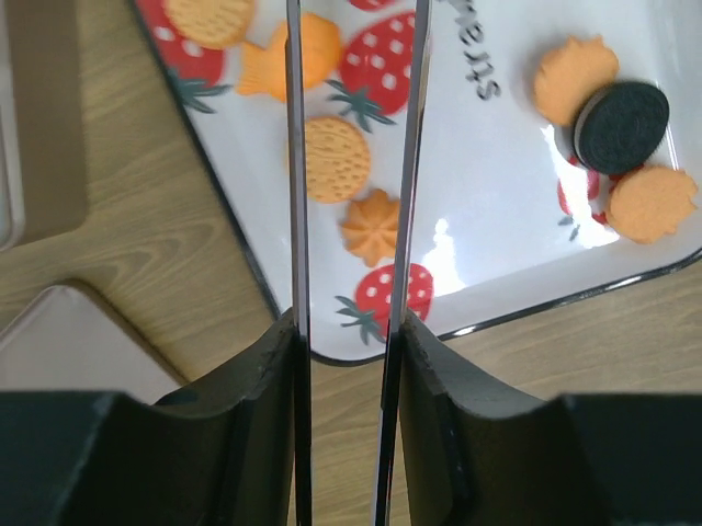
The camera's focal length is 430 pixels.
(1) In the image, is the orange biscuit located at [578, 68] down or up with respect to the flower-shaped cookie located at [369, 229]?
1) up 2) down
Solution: 1)
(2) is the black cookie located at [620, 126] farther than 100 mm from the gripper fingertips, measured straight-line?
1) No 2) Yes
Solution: 2)
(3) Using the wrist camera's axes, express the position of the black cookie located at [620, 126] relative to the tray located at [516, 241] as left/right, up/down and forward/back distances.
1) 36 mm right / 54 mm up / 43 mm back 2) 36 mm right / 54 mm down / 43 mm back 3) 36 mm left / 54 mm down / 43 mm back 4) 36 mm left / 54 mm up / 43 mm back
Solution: 1)
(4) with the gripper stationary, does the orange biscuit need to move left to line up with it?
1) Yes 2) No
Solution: 1)
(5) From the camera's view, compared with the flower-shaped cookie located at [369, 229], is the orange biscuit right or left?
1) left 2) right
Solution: 2)
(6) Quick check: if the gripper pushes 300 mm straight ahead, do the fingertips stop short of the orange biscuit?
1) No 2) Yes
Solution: 1)
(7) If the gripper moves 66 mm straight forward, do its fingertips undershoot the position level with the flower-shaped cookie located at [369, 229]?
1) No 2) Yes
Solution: 2)
